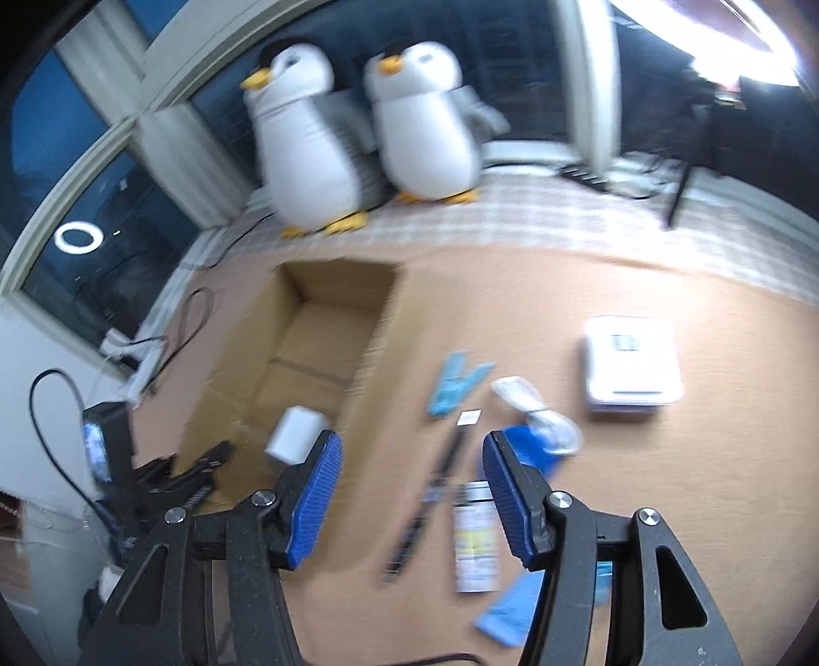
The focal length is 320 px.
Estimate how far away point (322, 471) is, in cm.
9.2
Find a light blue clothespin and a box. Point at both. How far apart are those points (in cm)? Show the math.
Light blue clothespin: at (453, 387), depth ≈ 24.3 cm
Box: at (308, 343), depth ≈ 32.1 cm
Gap in the image plane ≈ 14.6 cm
Depth gap = 32.1 − 24.3 = 7.8 cm
Distance = √(gap in the image plane² + depth gap²) = √(14.6² + 7.8²) = 16.6 cm
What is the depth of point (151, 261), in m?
0.486
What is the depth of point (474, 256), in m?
0.311
